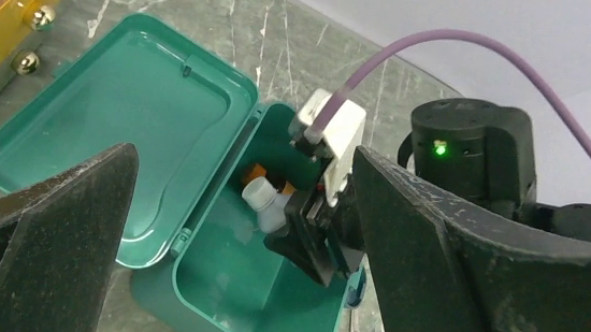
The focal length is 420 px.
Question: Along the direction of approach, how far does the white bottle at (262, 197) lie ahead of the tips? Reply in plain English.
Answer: For the fingertips to be even with the white bottle at (262, 197), the arm must advance 11 cm.

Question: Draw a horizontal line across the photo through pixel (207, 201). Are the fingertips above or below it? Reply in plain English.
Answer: The fingertips appear above pixel (207, 201) in the photo.

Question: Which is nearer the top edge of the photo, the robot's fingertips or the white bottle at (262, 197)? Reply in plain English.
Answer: The robot's fingertips are closer to the top edge than the white bottle at (262, 197).

